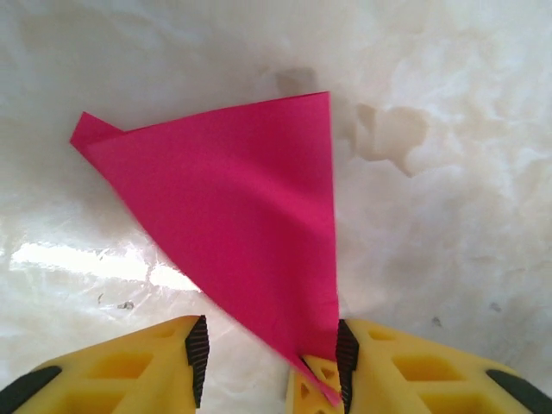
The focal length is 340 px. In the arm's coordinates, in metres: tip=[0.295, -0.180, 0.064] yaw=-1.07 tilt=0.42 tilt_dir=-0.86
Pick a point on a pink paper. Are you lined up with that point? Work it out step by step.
Pink paper: at (228, 187)
Where the gripper would land: (224, 255)
Offset right in the image ≈ 0.003 m
Offset up in the image ≈ 0.028 m
Image right, in the arm's axes = (cos(yaw), sin(yaw)) = (cos(-1.07), sin(-1.07)) = (0.480, -0.877)
Image up, in the arm's axes = (-sin(yaw), cos(yaw)) = (0.877, 0.480)
Move = offset right * image right + offset up * image up = 0.003 * (0.480, -0.877) + 0.028 * (0.877, 0.480) = (0.026, 0.011) m
Target = tip + move = (0.295, -0.180) + (0.026, 0.011) = (0.321, -0.169) m
Distance to move = sqrt(0.026^2 + 0.011^2) = 0.028 m
Lined up (within 0.02 m)? 0.028 >= 0.02, so no
